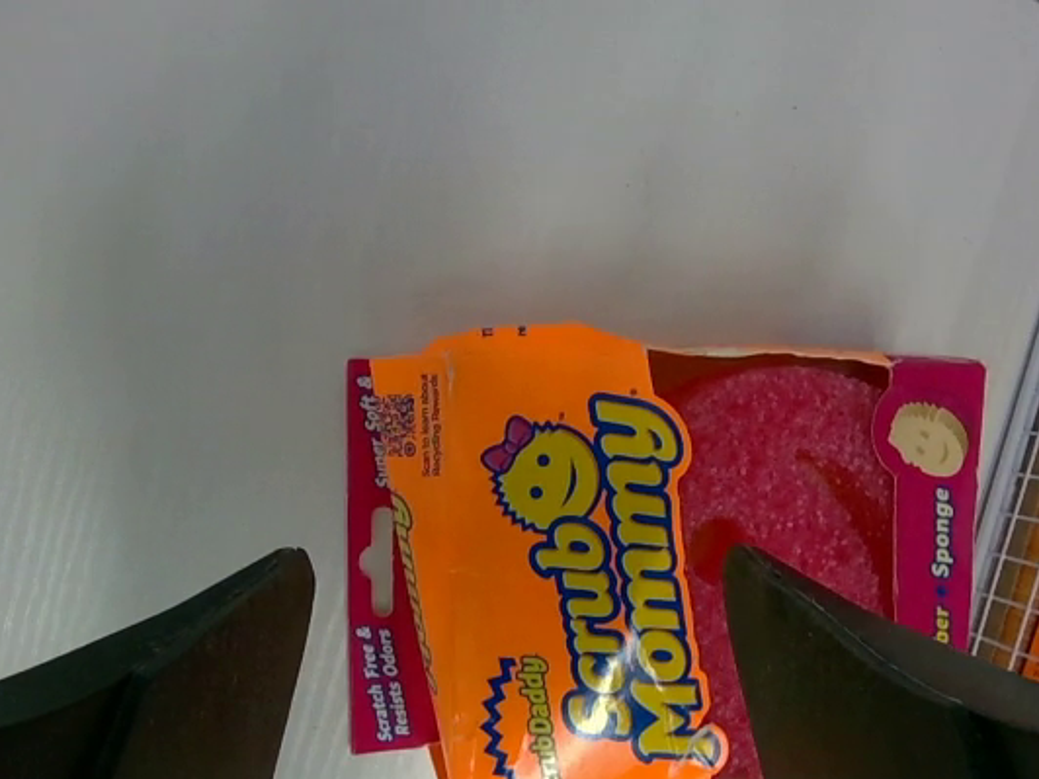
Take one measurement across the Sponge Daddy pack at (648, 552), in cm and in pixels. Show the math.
Physical size ≈ 13.8 cm
Edge pixels: (407, 589), (973, 504)
Size in the image = √((973 - 407)² + (589 - 504)²) = 572 px
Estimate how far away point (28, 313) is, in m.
0.163
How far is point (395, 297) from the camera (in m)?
0.183
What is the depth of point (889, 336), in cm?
22.0
